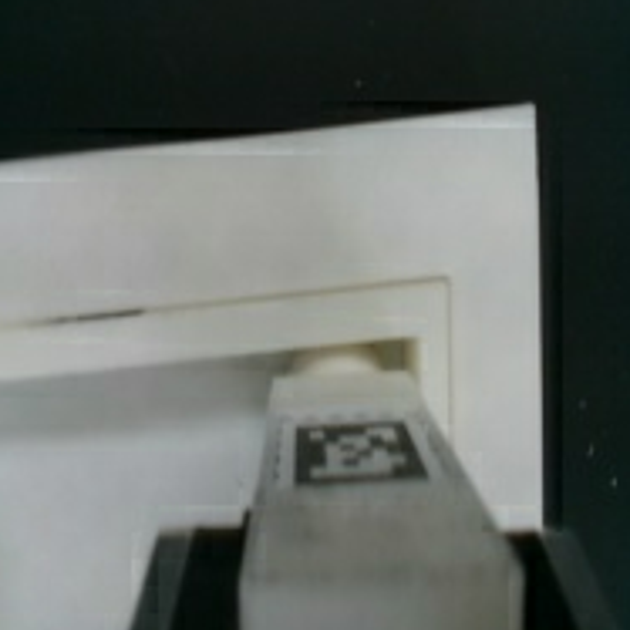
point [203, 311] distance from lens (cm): 12.3
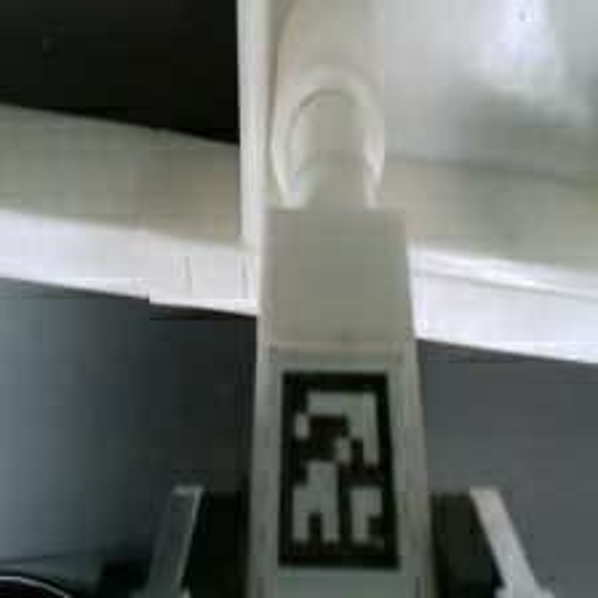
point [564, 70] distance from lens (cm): 13.9
